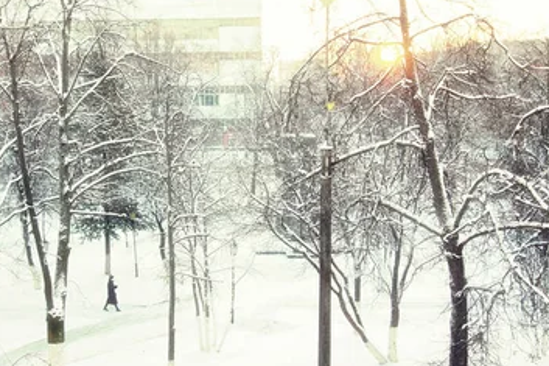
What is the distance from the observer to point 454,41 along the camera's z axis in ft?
28.5

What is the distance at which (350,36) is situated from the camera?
8.37 meters

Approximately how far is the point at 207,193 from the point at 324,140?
1219cm

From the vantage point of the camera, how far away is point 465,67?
9024mm

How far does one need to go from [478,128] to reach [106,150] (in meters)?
15.6

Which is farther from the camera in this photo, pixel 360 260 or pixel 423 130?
pixel 360 260

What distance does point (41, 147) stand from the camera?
2199 cm

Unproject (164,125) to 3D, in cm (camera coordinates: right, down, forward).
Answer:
(-304, -158, 1477)

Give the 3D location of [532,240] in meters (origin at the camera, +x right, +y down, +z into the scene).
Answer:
(4.84, 1.09, 10.73)

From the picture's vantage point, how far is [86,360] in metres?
15.2

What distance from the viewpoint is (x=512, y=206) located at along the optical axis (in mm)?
13427

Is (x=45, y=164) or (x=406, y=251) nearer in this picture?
(x=406, y=251)

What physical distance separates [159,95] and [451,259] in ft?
34.5

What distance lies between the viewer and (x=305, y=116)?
21.7 meters

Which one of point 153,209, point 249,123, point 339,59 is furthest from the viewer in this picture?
point 249,123

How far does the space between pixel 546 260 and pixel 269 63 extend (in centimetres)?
3315

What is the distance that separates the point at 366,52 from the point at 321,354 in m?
5.02

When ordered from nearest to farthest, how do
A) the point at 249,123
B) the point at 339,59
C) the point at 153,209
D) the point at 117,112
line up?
the point at 339,59 < the point at 117,112 < the point at 153,209 < the point at 249,123

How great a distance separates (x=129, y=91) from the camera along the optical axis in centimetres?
2315

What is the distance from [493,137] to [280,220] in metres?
9.19

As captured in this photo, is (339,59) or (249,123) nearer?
(339,59)

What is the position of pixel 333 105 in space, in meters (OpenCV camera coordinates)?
(0.93, -1.25, 8.95)

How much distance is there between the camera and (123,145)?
865 inches
